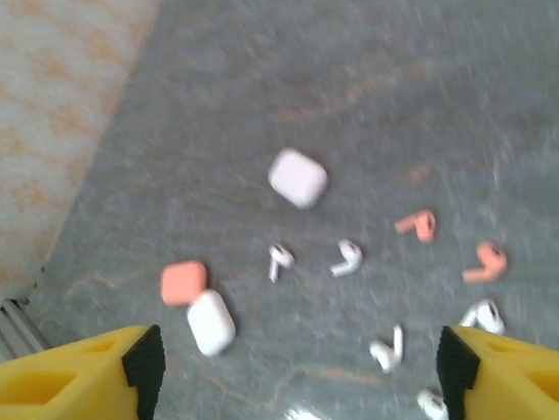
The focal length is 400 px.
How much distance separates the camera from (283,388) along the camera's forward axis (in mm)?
354

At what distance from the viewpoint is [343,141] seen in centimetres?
38.4

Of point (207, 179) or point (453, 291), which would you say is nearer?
point (453, 291)

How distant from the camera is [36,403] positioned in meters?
0.07

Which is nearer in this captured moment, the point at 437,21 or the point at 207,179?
the point at 437,21

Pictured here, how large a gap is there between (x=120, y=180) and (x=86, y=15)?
0.32 m

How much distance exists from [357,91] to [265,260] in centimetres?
19.0

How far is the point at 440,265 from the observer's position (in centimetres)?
30.2

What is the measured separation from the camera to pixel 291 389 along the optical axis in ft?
1.14

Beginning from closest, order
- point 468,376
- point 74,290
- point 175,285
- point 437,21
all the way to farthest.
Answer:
point 468,376 < point 437,21 < point 175,285 < point 74,290

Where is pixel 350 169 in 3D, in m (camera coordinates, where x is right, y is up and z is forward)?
(0.066, 0.037, 0.371)

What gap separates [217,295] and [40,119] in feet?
1.62

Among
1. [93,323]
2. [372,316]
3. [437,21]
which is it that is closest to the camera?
[372,316]

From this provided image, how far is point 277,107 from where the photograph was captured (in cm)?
44.9

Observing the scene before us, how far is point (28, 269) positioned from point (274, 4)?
61.7 cm

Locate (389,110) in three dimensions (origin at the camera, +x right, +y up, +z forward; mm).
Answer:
(102, 92, 363)

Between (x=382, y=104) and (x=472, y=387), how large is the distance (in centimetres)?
32.7

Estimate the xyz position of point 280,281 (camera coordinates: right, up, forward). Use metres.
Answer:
(0.001, -0.068, 0.385)

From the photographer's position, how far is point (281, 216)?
405 millimetres

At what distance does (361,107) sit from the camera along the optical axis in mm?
382

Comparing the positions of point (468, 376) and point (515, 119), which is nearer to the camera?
point (468, 376)

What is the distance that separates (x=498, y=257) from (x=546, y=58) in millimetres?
161

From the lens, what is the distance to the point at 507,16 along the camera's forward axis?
31.9 cm
